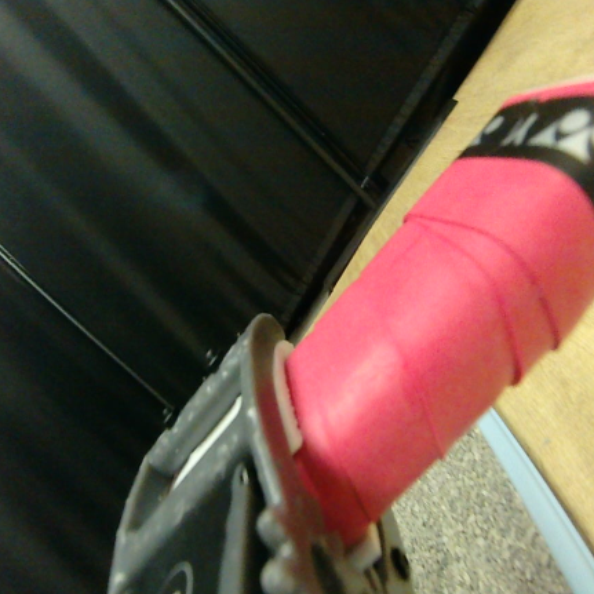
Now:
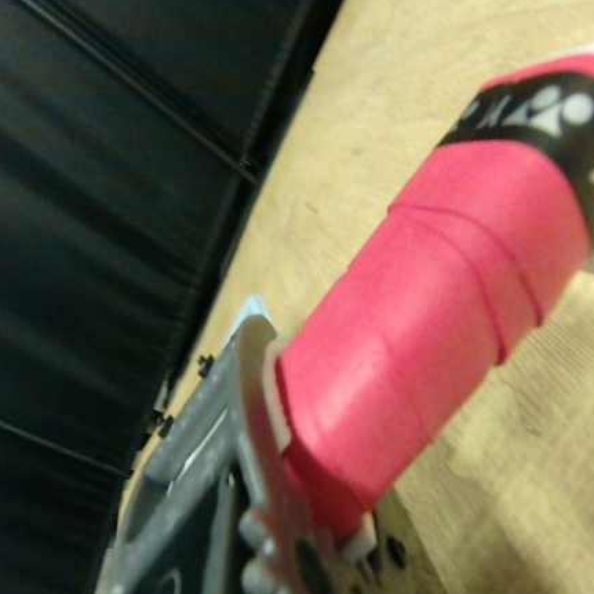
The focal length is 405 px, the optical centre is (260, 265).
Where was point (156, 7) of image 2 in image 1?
[309, 27]
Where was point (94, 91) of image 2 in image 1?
[238, 100]
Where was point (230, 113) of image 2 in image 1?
[361, 134]
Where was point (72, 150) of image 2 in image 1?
[209, 152]
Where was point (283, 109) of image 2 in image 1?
[414, 136]
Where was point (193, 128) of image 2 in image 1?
[322, 145]
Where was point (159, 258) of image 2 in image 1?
[267, 263]
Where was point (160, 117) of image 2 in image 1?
[293, 131]
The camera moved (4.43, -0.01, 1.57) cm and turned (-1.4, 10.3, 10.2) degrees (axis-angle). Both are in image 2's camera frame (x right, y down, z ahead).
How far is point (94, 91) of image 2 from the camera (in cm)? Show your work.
Match in image 1: (238, 100)
Lens distortion: small
Corrected for the turn = (238, 100) rotated by (1.4, -10.3, -10.2) degrees = (132, 96)
Disparity in x = 132 - 94 = 38 px
Pixels from centre = 132 - 260 = -128 px
Depth = (focal length * move right - pixels from centre * move ahead) / disparity = (405 * 4.43 - (-128) * 1.57) / 38 = (1794.15 - (-200.96)) / 38 = 1995.11 / 38 = 52.5 cm
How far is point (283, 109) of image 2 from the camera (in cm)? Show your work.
Match in image 1: (414, 136)
Lens distortion: small
Corrected for the turn = (414, 136) rotated by (1.4, -10.3, -10.2) degrees = (312, 113)
Disparity in x = 312 - 283 = 29 px
Pixels from centre = 312 - 260 = 52 px
Depth = (focal length * move right - pixels from centre * move ahead) / disparity = (405 * 4.43 - 52 * 1.57) / 29 = (1794.15 - 81.64) / 29 = 1712.51 / 29 = 59.1 cm
